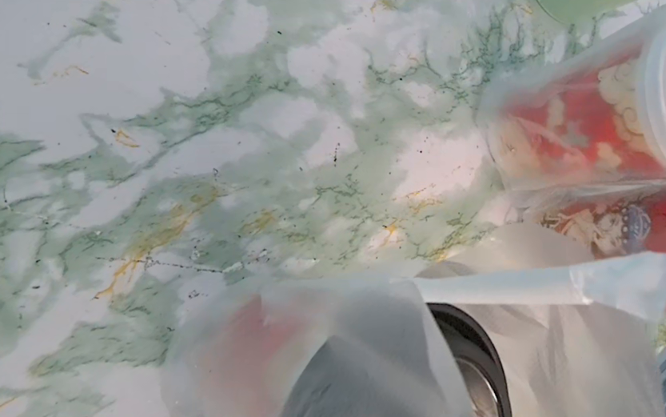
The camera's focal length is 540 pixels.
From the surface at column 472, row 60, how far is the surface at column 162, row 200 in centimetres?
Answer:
24.5cm.
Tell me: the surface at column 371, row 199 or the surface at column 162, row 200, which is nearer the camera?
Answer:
The surface at column 162, row 200.
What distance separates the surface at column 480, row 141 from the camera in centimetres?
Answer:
41.9cm.
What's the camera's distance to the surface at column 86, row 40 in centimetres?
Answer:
31.2cm.
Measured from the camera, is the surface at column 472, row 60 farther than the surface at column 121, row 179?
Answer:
Yes.
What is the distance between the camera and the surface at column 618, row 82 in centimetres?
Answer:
29.2cm.
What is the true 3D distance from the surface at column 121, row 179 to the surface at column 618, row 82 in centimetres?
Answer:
28.5cm.
